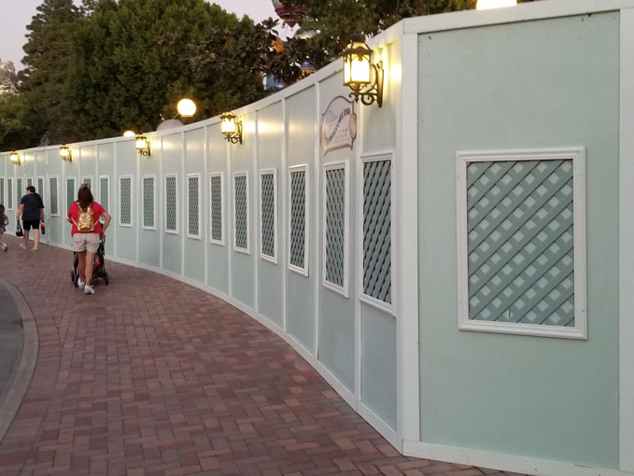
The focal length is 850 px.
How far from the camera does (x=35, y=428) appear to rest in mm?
6221

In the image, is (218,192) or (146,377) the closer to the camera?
(146,377)

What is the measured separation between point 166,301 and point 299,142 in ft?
15.7

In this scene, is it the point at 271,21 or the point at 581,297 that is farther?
the point at 271,21

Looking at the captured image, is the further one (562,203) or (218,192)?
(218,192)

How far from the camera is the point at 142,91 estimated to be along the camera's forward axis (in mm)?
36962

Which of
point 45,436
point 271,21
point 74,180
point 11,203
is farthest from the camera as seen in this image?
point 11,203

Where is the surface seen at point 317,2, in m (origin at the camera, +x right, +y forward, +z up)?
(0.00, 15.51, 4.32)

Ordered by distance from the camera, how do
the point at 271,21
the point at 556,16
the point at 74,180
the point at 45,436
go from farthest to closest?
1. the point at 74,180
2. the point at 271,21
3. the point at 45,436
4. the point at 556,16

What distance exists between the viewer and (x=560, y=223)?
191 inches

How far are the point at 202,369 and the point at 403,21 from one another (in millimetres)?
4190

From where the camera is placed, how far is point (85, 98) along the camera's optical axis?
125ft

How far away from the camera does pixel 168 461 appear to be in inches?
213

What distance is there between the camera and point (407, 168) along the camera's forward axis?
5.19 metres

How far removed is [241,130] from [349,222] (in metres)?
5.21

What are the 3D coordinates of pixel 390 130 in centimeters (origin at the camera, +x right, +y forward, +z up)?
(49, 560, 72)

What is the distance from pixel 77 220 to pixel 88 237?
1.02 ft

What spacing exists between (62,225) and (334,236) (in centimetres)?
1792

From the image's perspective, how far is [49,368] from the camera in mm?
8261

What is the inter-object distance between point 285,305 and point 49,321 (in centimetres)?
344

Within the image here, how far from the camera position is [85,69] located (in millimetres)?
37916

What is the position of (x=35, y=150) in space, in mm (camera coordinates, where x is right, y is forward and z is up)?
(-8656, 26261, 2682)

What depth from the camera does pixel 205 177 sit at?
45.0 ft
